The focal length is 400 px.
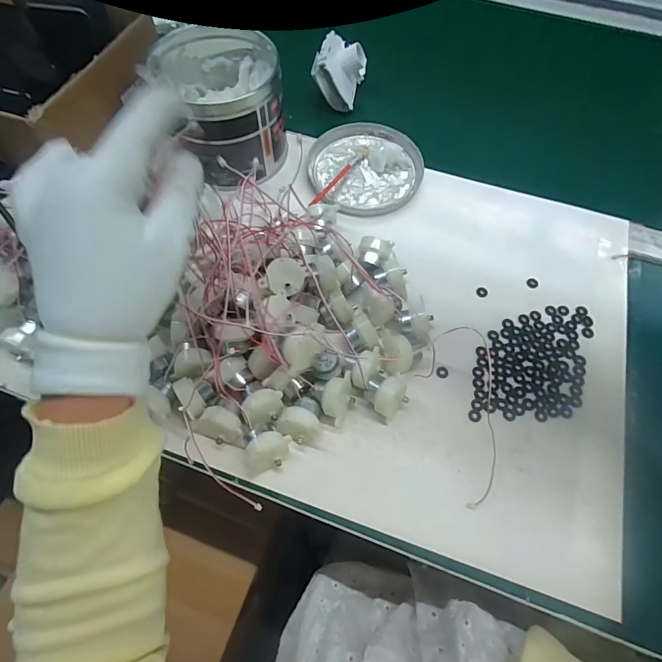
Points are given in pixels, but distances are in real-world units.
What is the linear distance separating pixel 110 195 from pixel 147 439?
13.2 centimetres

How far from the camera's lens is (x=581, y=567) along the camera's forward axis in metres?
0.290

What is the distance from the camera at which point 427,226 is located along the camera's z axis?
0.418 meters

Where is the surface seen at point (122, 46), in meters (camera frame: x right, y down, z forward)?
(-0.205, -0.280, 0.391)

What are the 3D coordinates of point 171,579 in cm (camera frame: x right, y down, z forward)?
(-19.6, 30.6, 48.8)

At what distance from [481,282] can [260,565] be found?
42.1cm

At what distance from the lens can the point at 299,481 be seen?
1.030 ft

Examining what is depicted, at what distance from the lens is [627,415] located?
0.343 metres

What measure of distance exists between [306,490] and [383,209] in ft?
0.975

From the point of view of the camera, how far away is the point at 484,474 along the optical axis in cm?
31.3

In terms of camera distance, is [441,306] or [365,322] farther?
[441,306]

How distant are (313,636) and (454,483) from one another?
0.650 feet

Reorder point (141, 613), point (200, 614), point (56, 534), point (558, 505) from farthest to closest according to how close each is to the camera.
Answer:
point (200, 614) > point (558, 505) > point (141, 613) > point (56, 534)

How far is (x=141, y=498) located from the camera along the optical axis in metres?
0.234

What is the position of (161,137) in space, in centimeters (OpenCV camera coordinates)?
(-9.2, -10.5, 21.5)

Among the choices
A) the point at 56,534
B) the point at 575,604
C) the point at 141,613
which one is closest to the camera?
the point at 56,534

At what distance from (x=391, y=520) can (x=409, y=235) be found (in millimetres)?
269

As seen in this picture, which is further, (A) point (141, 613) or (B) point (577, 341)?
(B) point (577, 341)

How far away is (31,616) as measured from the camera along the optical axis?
0.210 m

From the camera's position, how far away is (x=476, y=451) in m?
0.324

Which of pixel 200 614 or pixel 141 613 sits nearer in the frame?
pixel 141 613

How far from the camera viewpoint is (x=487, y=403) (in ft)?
1.122

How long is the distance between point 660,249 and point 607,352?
0.485ft
